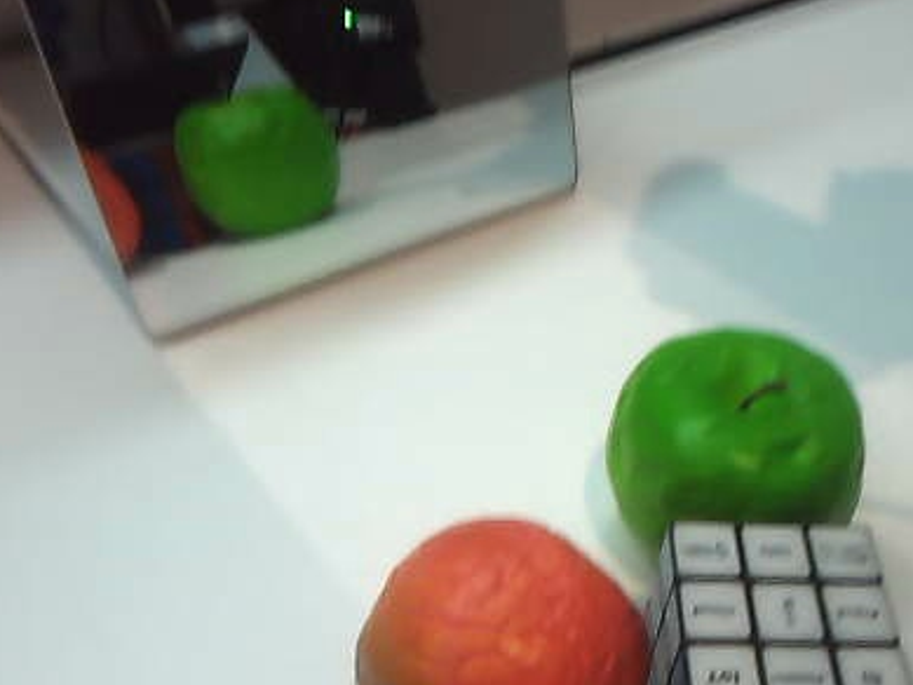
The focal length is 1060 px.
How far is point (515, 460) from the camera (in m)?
0.37
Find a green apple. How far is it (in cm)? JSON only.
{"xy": [733, 425], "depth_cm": 30.0}
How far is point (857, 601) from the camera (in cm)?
27.9
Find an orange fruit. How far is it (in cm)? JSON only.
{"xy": [498, 632], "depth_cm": 24.7}
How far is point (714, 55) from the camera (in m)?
0.57
